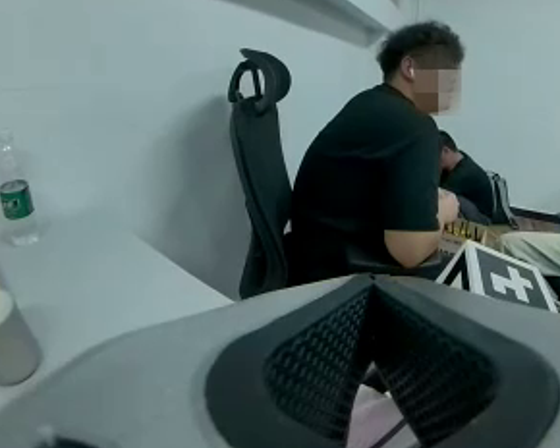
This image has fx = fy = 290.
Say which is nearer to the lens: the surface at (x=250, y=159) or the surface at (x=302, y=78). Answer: the surface at (x=250, y=159)
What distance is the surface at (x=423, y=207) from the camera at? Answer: 59.1 cm
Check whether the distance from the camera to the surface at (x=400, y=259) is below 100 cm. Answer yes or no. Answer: yes
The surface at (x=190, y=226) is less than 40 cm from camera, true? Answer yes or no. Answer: no
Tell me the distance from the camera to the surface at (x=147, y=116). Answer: 78.1 cm
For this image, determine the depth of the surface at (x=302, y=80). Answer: 127.3 cm
